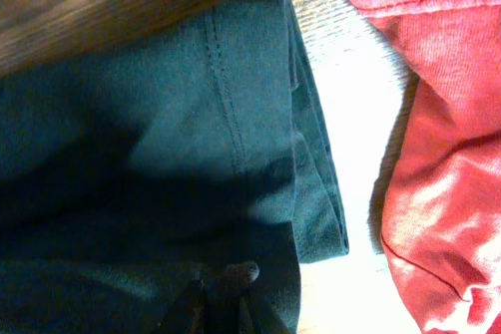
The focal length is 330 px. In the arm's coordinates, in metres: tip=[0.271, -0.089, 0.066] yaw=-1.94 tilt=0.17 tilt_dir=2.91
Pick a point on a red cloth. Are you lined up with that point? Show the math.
Red cloth: at (461, 233)
Spot straight below the gripper: (218, 175)
Gap right in the picture ≈ 0.110 m
Gap up in the picture ≈ -0.020 m
Picture right, in the arm's axes = (cos(yaw), sin(yaw)) = (cos(-1.94), sin(-1.94)) = (-0.361, -0.933)
Picture up, in the arm's axes = (-sin(yaw), cos(yaw)) = (0.933, -0.361)
Move = gap right · picture right + gap up · picture up = 0.110 · (-0.361, -0.933) + (-0.020) · (0.933, -0.361) = (-0.058, -0.095) m
New position = tip + move = (0.271, -0.089) + (-0.058, -0.095) = (0.213, -0.184) m
Length of the move = √((-0.058)² + (-0.095)²) = 0.111 m
Lined up (within 0.02 m)? 0.111 ≥ 0.02, so no
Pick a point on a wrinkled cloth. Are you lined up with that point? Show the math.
Wrinkled cloth: at (125, 170)
Spot straight below the gripper: (218, 175)
Gap right in the picture ≈ -0.043 m
Gap up in the picture ≈ 0.002 m
Picture right, in the arm's axes = (cos(yaw), sin(yaw)) = (cos(-1.94), sin(-1.94)) = (-0.361, -0.933)
Picture up, in the arm's axes = (-sin(yaw), cos(yaw)) = (0.933, -0.361)
Move = gap right · picture right + gap up · picture up = -0.043 · (-0.361, -0.933) + 0.002 · (0.933, -0.361) = (0.017, 0.039) m
New position = tip + move = (0.271, -0.089) + (0.017, 0.039) = (0.288, -0.050) m
Length of the move = √(0.017² + 0.039²) = 0.043 m
Lined up (within 0.02 m)? 0.043 ≥ 0.02, so no
